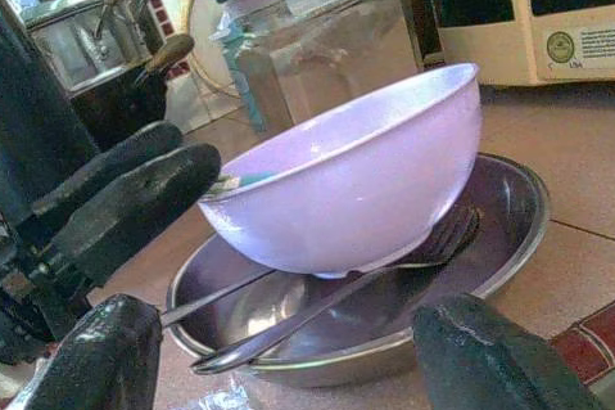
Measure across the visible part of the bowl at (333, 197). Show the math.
Physical size ≈ 11.4 cm
Edge pixels: (229, 244), (479, 133)
Size in pixels = √((479 − 229)² + (244 − 133)²) = 274 px
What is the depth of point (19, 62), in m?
0.382
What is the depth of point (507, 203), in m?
0.233
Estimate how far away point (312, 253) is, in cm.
21.8
